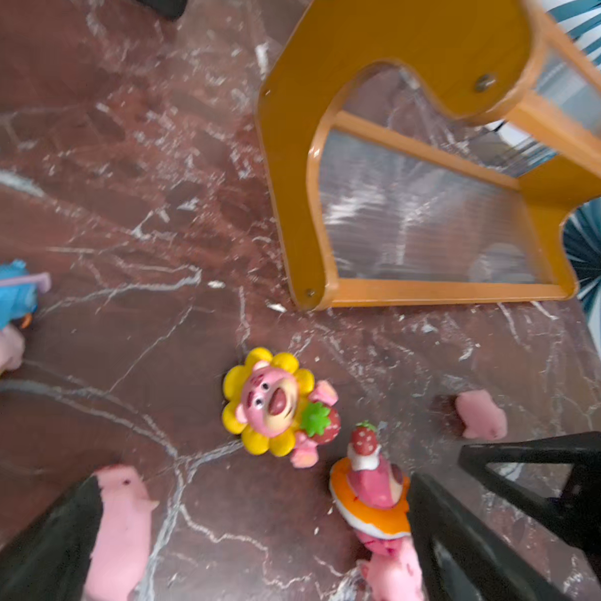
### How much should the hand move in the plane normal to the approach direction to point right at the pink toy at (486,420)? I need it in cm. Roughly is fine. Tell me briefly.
Go 21 cm to the right and 14 cm down.

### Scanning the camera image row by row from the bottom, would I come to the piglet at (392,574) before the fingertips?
Yes.

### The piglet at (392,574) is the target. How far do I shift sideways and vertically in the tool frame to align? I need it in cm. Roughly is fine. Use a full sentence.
Move the gripper 8 cm to the right and 14 cm down.

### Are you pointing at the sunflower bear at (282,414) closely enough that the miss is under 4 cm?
no

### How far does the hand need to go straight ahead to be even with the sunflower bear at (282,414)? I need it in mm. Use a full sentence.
The gripper's remaining advance to be level with the sunflower bear at (282,414) is 79 mm.

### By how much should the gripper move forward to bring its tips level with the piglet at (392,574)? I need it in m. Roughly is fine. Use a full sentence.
Ignoring sideways offset, the piglet at (392,574) is ahead of the fingertips along the gripper's axis by 0.05 m.

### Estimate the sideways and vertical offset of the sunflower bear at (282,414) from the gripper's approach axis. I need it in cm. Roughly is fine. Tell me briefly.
Go 2 cm to the right and 5 cm down.

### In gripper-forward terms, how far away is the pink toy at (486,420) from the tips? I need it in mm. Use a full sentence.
The fingertips would draw level with the pink toy at (486,420) after a forward move of 160 mm.

